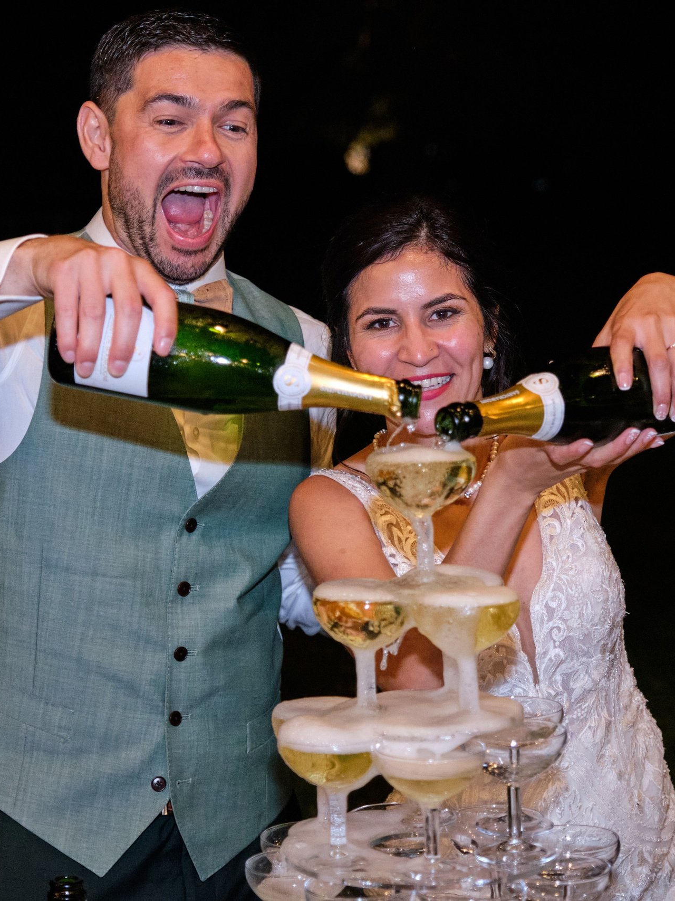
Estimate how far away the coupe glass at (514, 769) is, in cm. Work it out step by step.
Edge pixels: (526, 717), (525, 867)
Physical size ≈ 12.9 cm
Size in the image = √((526 − 525)² + (867 − 717)²) = 150 px
Focal length ≈ 2250 px
Distance = focal length × physical size / size in the image = 2250 × 12.9 / 150 = 193.5 cm
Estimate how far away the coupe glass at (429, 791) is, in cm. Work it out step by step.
Edge pixels: (426, 742), (426, 885)
Physical size ≈ 12.0 cm
Size in the image = 885 − 742 = 143 px
Distance = focal length × physical size / size in the image = 2250 × 12.0 / 143 = 188.8 cm
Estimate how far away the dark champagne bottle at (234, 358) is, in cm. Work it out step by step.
Edge pixels: (50, 332), (420, 406)
Physical size ≈ 32.2 cm
Size in the image = √((420 − 50)² + (406 − 332)²) = 377 px
Distance = focal length × physical size / size in the image = 2250 × 32.2 / 377 = 192.2 cm
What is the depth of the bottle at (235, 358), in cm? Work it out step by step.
Edge pixels: (49, 336), (420, 392)
Physical size ≈ 32.0 cm
Size in the image = √((420 − 49)² + (392 − 336)²) = 375 px
Distance = focal length × physical size / size in the image = 2250 × 32.0 / 375 = 192.0 cm
